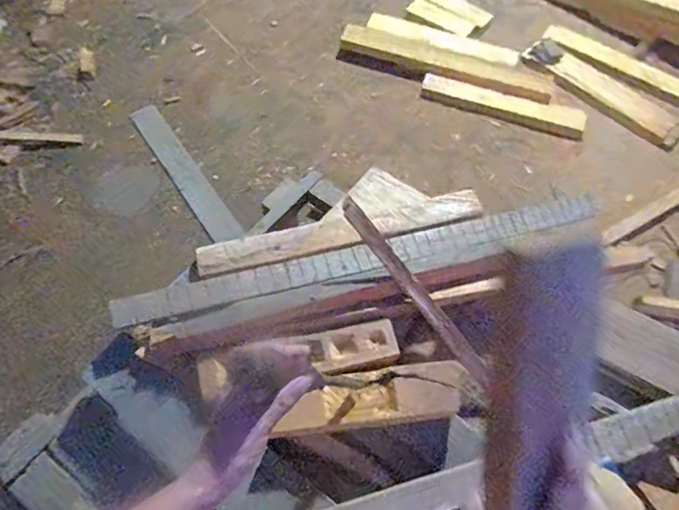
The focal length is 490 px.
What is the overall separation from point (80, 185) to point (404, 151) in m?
1.100

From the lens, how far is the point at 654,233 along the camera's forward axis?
1624 millimetres

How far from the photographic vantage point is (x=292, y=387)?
1.378 ft

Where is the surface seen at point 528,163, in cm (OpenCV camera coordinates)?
(67.2, -32.6, 174.3)

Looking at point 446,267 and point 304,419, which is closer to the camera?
point 304,419

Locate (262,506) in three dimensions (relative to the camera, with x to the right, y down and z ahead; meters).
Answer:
(-0.087, 0.286, 0.558)

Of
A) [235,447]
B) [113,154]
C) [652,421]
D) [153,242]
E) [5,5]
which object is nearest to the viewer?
[235,447]

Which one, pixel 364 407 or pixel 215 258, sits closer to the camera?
pixel 364 407

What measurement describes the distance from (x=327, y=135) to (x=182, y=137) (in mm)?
500

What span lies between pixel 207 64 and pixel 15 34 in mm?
751

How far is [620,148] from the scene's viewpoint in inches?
73.82

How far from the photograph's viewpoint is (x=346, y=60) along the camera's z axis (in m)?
1.868

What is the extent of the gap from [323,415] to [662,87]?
6.992ft

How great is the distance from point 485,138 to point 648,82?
2.728 feet

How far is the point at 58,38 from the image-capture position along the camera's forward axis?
188.8 cm

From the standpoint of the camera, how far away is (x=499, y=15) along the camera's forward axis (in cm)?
209.7

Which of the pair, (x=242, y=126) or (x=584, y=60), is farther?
(x=584, y=60)

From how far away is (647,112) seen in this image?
1.938m

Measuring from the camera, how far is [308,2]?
213.3cm

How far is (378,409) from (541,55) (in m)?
1.897

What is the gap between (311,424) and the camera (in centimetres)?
56.5

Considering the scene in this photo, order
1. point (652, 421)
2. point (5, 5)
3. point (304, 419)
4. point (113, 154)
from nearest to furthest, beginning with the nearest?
point (304, 419) → point (652, 421) → point (113, 154) → point (5, 5)

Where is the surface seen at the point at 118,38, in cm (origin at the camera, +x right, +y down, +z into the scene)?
(-86.1, -84.1, 190.8)
